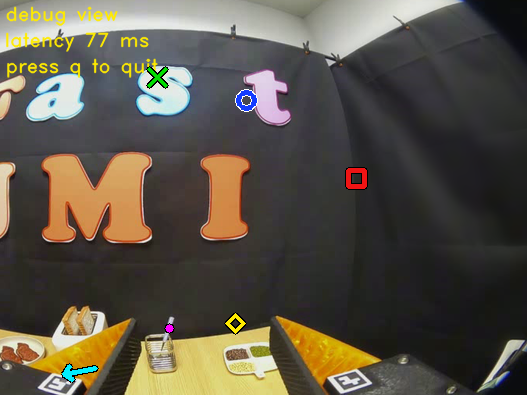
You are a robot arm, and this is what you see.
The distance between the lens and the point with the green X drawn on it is 74.4 cm.
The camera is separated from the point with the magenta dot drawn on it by 55.2 cm.
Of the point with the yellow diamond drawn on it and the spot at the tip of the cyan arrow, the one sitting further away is the point with the yellow diamond drawn on it.
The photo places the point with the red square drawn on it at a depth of 100.2 cm.
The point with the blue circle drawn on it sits 85.3 cm from the camera.
